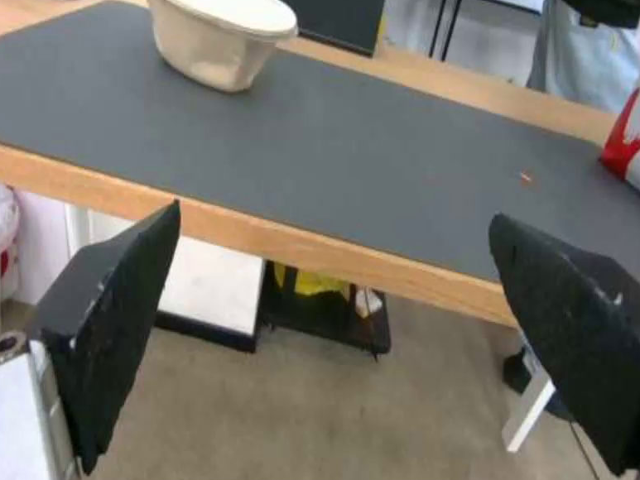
What depth does the camera see the point at (549,409) at?
A: 26.1 inches
B: 53.8 inches
C: 229.1 inches
D: 111.0 inches
B
What depth does the camera see the point at (440,88) at?
A: 74.2 inches
B: 26.0 inches
C: 43.9 inches
B
What depth does the camera see the point at (13,234) at?
A: 131.7 inches
B: 69.8 inches
C: 37.0 inches
C
What depth does the camera see the point at (631,204) at?
A: 38.3 inches
B: 18.6 inches
B
What depth does the camera see the point at (410,95) at?
A: 6.7 inches
B: 12.4 inches
C: 42.3 inches
D: 22.9 inches
D
What depth does the camera see the point at (116,360) at?
A: 8.4 inches
B: 5.4 inches
C: 13.0 inches
D: 3.5 inches
D
